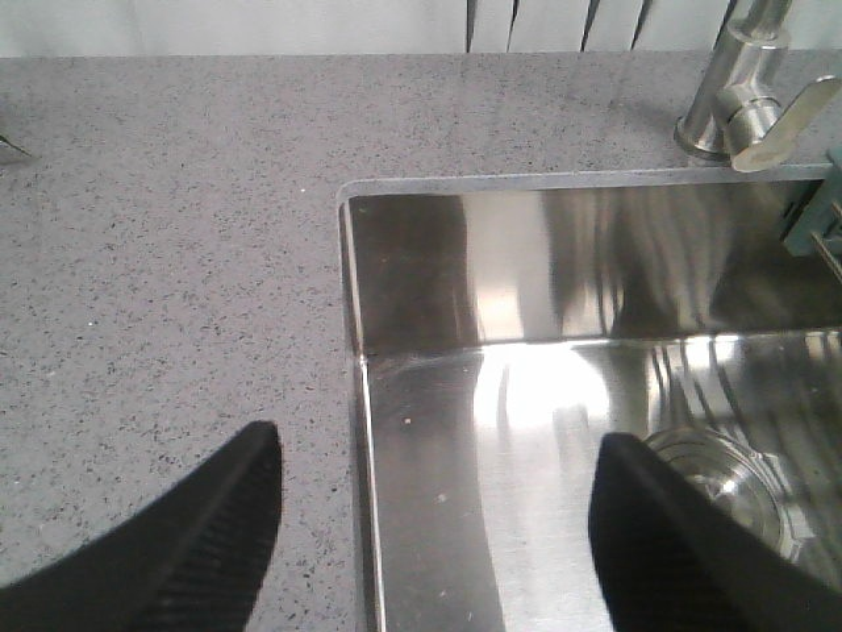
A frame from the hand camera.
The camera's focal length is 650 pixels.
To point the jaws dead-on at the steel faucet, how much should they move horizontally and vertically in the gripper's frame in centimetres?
The move is 23.1 cm right and 1.2 cm up.
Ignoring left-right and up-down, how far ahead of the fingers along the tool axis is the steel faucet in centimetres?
Around 34.8 cm forward.
